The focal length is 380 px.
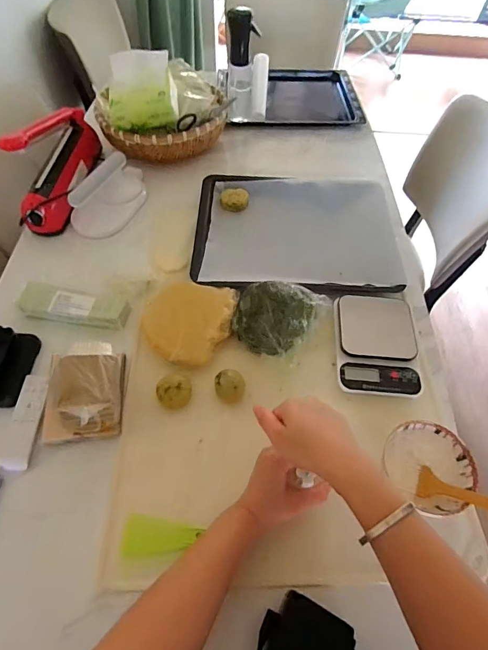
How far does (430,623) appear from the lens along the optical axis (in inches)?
11.95

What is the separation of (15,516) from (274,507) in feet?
1.115

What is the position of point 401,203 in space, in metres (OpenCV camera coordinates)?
(0.595, -0.457, 1.442)

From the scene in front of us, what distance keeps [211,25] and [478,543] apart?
201.4cm

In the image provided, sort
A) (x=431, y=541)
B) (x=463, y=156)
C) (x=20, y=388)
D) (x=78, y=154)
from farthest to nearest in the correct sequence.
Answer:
(x=463, y=156)
(x=78, y=154)
(x=20, y=388)
(x=431, y=541)

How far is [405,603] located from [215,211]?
703 millimetres

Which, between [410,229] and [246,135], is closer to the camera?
[246,135]

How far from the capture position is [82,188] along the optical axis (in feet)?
2.472

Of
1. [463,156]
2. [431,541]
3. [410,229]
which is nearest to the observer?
[431,541]

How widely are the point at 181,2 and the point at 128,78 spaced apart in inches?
42.40

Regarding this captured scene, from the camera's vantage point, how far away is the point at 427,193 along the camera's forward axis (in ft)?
3.625

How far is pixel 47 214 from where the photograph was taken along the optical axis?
753mm

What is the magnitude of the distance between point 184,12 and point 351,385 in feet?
5.696

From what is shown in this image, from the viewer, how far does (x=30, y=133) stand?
0.712 m

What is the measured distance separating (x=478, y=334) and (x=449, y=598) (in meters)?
1.493

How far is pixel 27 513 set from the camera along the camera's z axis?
0.511m

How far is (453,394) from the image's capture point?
140.6 cm

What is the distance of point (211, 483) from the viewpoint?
554 millimetres

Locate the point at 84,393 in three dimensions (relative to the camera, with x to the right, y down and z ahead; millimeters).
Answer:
(-201, 86, 486)

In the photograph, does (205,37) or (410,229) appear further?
(205,37)

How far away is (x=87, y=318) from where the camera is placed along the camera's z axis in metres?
0.639

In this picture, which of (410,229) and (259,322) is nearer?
(259,322)

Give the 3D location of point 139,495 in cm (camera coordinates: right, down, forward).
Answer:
(-14.0, 22.9, 52.1)
